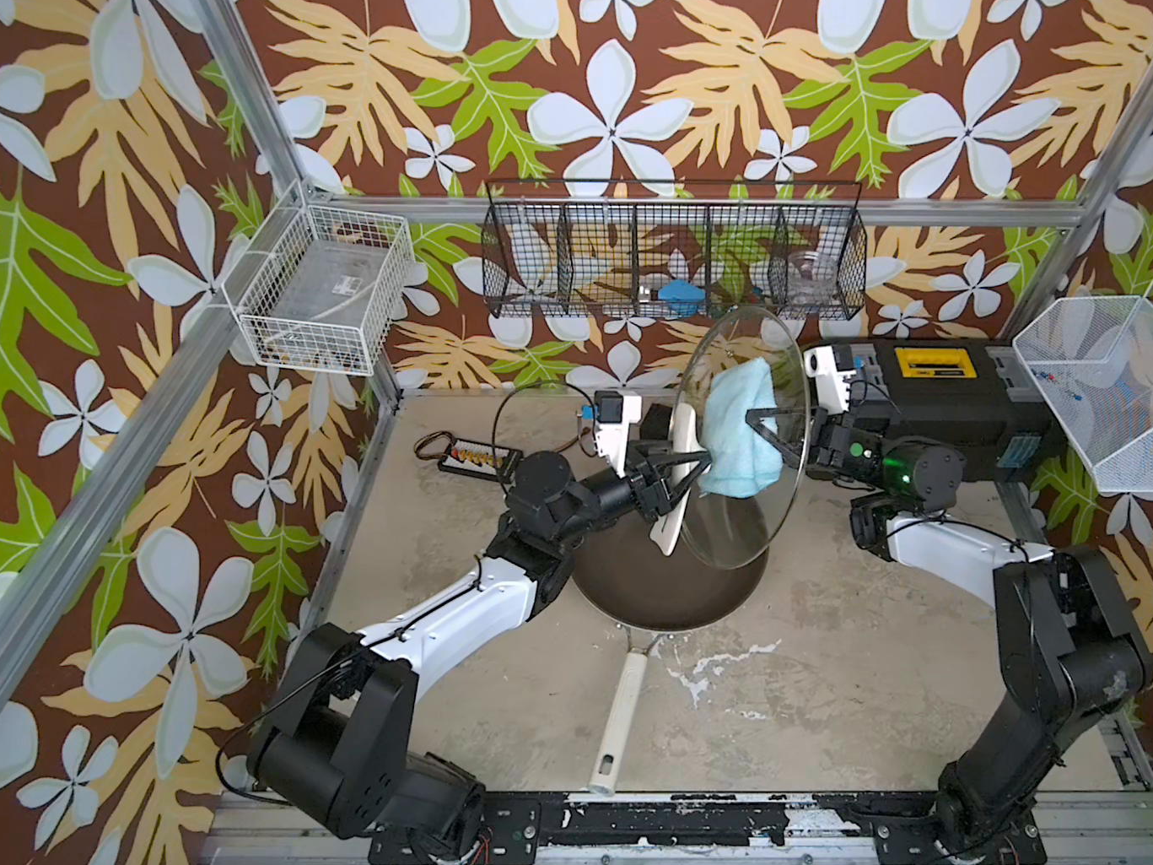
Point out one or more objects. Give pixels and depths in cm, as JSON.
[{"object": "black wire basket", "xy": [638, 249], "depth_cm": 98.6}, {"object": "dark frying pan", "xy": [649, 591], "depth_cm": 90.7}, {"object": "black base rail", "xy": [500, 829], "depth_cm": 75.3}, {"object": "black tool case", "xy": [983, 395], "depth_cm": 99.9}, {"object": "black parallel charging board", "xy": [465, 457], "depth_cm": 110.8}]
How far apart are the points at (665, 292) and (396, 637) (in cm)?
66.8
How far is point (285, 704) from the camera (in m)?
0.447
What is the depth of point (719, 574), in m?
0.907
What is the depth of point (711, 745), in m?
0.825
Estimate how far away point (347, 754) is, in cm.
43.1
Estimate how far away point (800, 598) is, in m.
0.956
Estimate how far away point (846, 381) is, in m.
0.716
